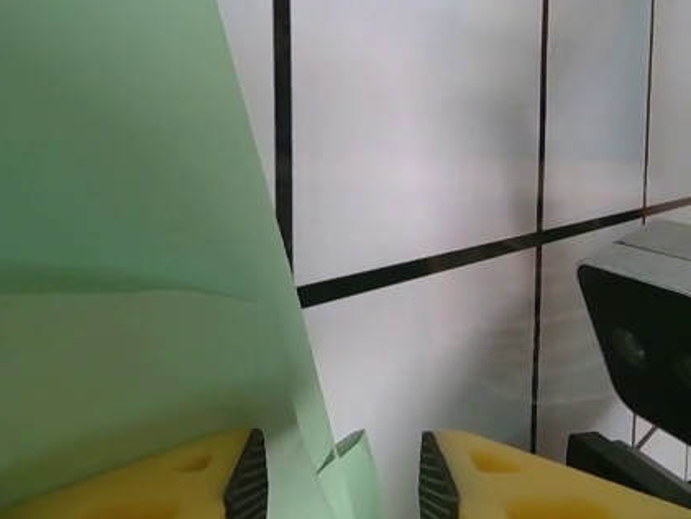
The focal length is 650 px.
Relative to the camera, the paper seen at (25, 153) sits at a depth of 69 millimetres.
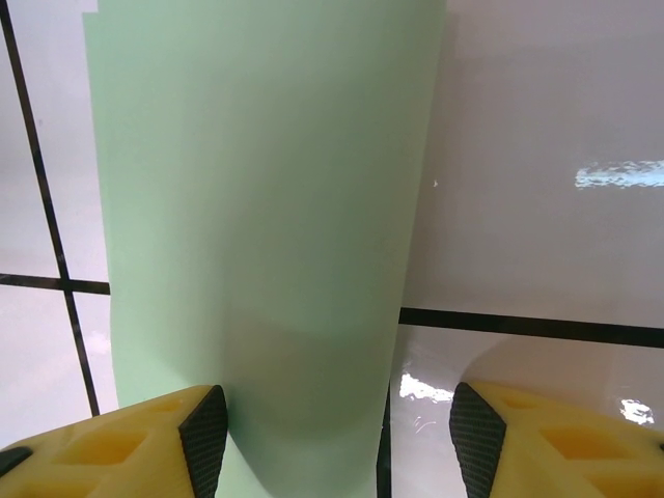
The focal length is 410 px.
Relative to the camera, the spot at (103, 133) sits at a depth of 107 millimetres.
